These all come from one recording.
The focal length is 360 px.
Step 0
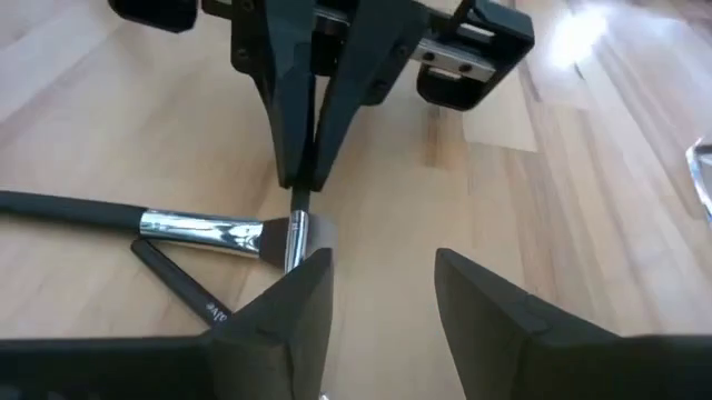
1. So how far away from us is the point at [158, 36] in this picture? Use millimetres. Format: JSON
{"value_mm": 239}
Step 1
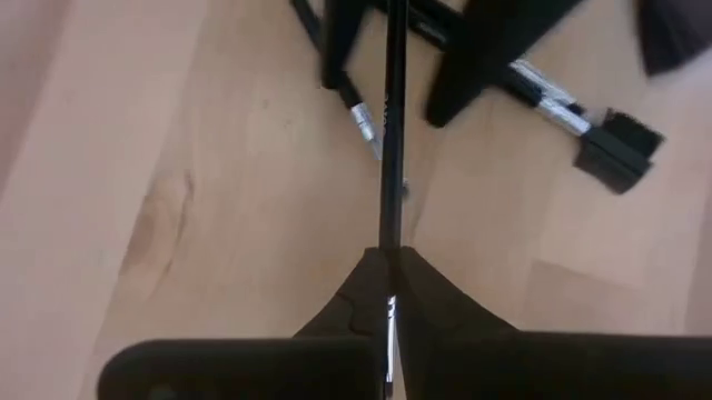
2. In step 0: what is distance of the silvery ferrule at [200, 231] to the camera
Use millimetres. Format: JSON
{"value_mm": 135}
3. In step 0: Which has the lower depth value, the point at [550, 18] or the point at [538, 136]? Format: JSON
{"value": "point at [538, 136]"}
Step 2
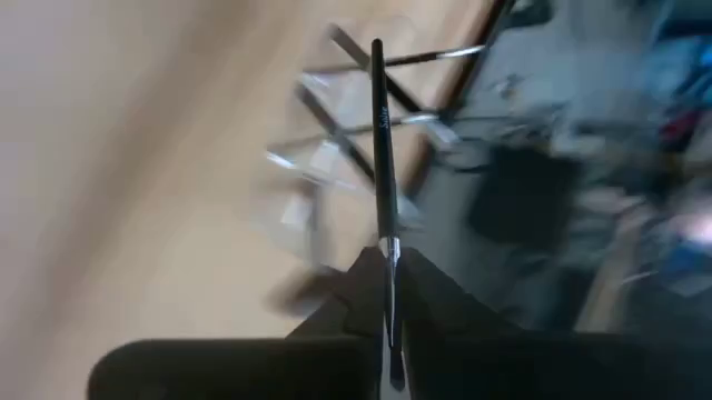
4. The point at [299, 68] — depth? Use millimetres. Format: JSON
{"value_mm": 280}
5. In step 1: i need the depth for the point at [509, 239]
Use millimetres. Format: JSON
{"value_mm": 133}
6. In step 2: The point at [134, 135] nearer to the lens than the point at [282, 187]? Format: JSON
{"value": true}
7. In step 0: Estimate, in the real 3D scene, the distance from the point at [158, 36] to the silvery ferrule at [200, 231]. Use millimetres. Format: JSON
{"value_mm": 176}
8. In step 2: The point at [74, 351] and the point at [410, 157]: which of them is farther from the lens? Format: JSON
{"value": "point at [410, 157]"}
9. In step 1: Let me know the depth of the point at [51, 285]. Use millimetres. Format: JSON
{"value_mm": 115}
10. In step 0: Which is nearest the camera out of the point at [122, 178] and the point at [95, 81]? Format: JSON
{"value": "point at [122, 178]"}
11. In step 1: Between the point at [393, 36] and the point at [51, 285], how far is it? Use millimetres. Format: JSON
{"value_mm": 137}
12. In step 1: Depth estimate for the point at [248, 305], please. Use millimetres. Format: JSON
{"value_mm": 122}
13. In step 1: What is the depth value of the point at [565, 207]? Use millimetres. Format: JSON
{"value_mm": 136}
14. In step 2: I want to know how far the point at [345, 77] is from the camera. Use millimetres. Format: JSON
{"value_mm": 313}
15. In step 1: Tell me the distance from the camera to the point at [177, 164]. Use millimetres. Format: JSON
{"value_mm": 121}
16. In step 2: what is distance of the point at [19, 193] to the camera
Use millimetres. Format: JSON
{"value_mm": 184}
